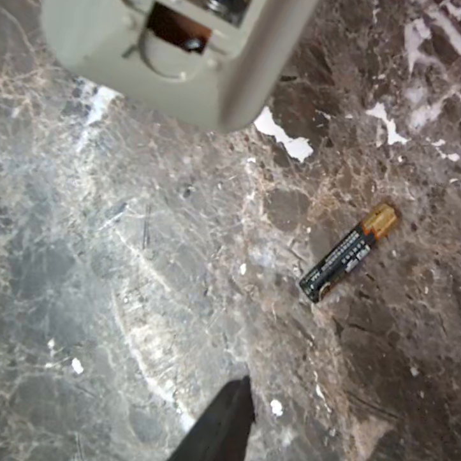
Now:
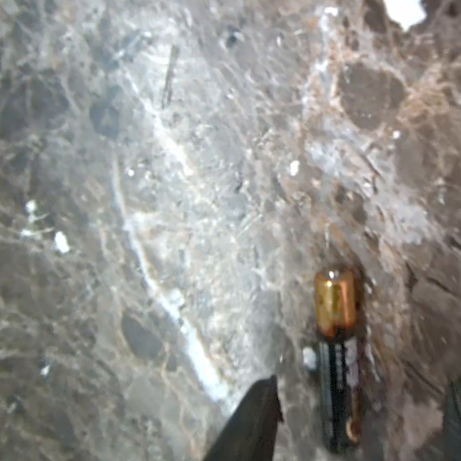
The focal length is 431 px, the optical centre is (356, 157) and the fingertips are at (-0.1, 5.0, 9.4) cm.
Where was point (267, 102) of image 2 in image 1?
[217, 228]
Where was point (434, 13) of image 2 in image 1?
[318, 147]
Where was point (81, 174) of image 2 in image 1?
[89, 310]
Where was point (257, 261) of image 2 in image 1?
[227, 343]
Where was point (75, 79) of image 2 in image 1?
[78, 242]
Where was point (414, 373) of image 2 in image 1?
[354, 399]
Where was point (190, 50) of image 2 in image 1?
[159, 205]
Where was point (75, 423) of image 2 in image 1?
out of view
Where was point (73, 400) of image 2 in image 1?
out of view
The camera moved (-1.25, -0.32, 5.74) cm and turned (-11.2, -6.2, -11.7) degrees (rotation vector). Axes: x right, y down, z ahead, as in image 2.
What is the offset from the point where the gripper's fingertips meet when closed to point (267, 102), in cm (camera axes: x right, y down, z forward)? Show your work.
In image 1: (217, 228)
Lens distortion: small, but non-square pixels can throw off triangulation
Depth ≈ 11.1 cm
Right of the camera = (x - centre x) * depth / focal length = (267 - 356) * 11.1 / 431 = -2.3 cm
Down from the camera = (y - centre y) * depth / focal length = (102 - 157) * 11.1 / 431 = -1.4 cm
From the fingertips = (right, down, depth) - fingertips = (-2.3, -1.4, 11.1) - (-0.1, 5.0, 9.4) = (-2.2, -6.4, 1.7) cm
Between the fingers? no
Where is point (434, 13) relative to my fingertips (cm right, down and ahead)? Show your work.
In image 1: (318, 147)
Lens distortion: small
With the camera's turn undone = (318, 147) rotated by (11.2, 6.2, 11.7) degrees = (376, 59)
Shift in x = 376 - 434 = -58 px
Pixels from centre = 376 - 356 = 20 px
Depth = (focal length * move right - pixels from centre * move ahead) / shift = (431 * (-1.25) - 20 * 5.74) / (-58) = (-538.75 - 114.8) / (-58) = -653.55 / (-58) = 11.3 cm
Right of the camera ≈ 2.0 cm
Down from the camera ≈ -3.6 cm
From the fingertips = (right, down, depth) - fingertips = (2.0, -3.6, 11.3) - (-0.1, 5.0, 9.4) = (2.1, -8.6, 1.9) cm
Between the fingers? no
